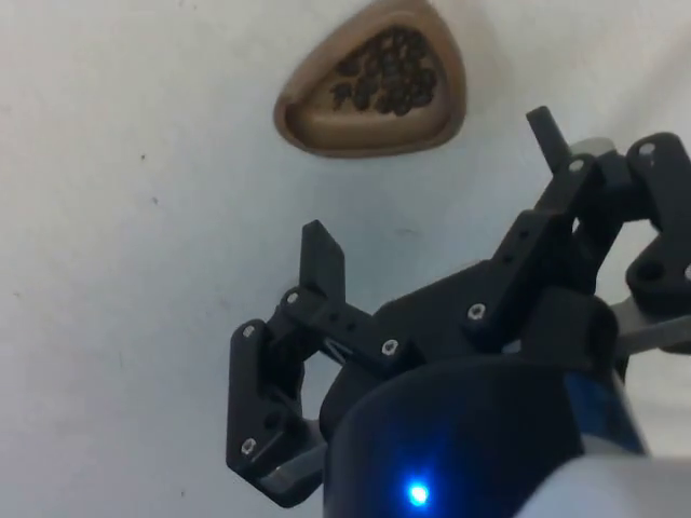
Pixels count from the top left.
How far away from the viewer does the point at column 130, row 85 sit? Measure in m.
approx. 0.339 meters
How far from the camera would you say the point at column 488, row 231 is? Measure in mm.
approx. 397 millimeters
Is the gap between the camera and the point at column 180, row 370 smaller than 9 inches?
no
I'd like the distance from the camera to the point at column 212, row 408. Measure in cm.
approx. 51.3 centimeters
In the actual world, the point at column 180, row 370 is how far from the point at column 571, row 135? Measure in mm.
approx. 312 millimeters
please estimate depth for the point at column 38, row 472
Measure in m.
approx. 0.570 meters
